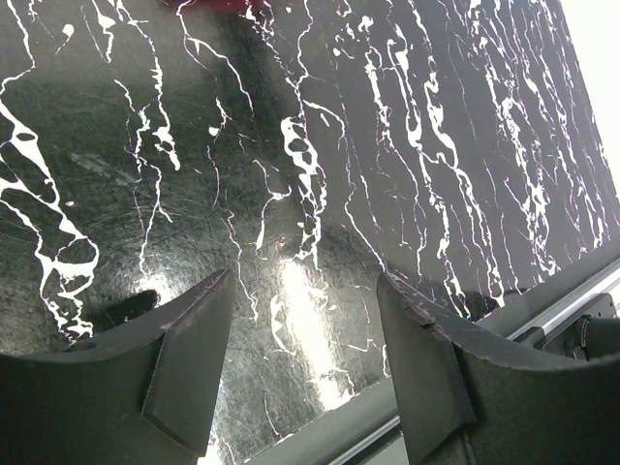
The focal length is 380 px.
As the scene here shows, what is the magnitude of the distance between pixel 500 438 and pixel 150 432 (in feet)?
0.209

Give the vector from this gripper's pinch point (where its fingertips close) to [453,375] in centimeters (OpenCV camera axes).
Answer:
(3.0, 0.9, -7.4)

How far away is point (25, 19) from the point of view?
7.54 inches

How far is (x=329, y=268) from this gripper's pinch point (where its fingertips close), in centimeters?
12.0

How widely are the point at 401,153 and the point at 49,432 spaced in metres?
0.317

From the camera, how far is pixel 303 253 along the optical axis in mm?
259

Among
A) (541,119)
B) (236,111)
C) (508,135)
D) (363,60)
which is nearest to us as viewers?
(236,111)

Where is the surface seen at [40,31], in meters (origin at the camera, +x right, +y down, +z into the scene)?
(-0.141, -0.106, 0.194)

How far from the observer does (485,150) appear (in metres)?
0.402

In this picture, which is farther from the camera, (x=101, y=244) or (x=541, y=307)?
(x=541, y=307)

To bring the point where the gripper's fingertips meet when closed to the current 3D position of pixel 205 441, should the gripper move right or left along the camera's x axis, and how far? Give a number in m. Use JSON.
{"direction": "left", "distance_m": 0.030}

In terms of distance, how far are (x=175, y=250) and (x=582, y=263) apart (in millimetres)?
527

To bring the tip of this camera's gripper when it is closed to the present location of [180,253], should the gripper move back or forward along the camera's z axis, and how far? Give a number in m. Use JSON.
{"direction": "forward", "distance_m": 0.065}

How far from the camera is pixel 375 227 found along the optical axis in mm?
298

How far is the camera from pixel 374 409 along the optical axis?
0.899 ft

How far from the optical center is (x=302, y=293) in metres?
0.253

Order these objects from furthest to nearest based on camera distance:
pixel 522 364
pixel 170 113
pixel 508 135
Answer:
pixel 508 135
pixel 170 113
pixel 522 364

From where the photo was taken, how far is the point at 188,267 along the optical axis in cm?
21.5

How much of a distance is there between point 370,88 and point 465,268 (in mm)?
184

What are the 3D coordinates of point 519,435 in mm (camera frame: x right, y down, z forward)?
(32, 30, 57)

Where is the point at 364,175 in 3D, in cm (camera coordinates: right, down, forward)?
(4.2, -4.8, 30.1)

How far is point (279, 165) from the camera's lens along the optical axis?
0.852 ft

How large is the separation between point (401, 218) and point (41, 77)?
0.256 m

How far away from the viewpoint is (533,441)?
0.178 feet

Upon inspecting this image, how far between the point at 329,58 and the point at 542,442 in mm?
303

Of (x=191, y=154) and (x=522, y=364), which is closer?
(x=522, y=364)

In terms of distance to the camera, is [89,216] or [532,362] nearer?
[532,362]
